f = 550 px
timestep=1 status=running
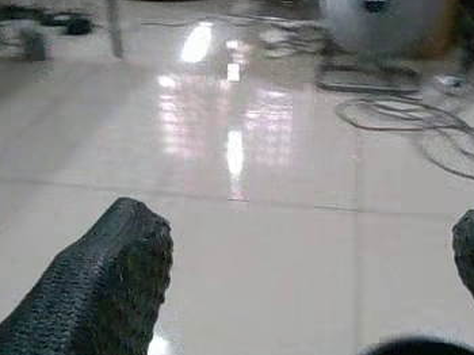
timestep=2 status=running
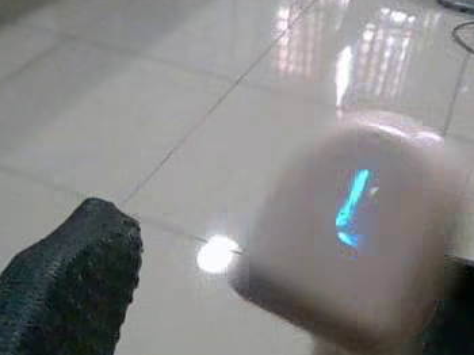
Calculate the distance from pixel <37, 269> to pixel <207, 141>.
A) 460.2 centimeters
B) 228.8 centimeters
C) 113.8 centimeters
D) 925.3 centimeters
C)
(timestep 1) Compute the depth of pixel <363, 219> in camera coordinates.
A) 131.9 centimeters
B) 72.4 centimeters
A)
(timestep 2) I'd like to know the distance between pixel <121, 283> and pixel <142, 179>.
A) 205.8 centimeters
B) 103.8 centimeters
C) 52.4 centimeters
B)
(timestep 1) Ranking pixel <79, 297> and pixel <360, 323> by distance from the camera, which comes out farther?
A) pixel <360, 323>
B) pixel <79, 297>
A)
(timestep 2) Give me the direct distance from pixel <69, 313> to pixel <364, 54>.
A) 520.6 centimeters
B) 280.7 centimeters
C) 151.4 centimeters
C)
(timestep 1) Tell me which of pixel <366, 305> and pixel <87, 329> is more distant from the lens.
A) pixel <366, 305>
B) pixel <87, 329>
A)
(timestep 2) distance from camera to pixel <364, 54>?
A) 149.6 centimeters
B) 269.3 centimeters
A)
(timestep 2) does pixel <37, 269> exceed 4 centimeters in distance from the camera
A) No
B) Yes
B)
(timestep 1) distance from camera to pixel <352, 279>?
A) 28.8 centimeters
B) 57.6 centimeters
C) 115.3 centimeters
C)
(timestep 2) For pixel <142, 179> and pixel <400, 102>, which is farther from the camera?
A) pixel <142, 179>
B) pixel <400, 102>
B)
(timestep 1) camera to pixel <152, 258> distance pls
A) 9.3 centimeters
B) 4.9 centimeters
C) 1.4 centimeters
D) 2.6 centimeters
A)
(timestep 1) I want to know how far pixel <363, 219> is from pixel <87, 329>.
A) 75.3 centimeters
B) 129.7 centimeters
B)
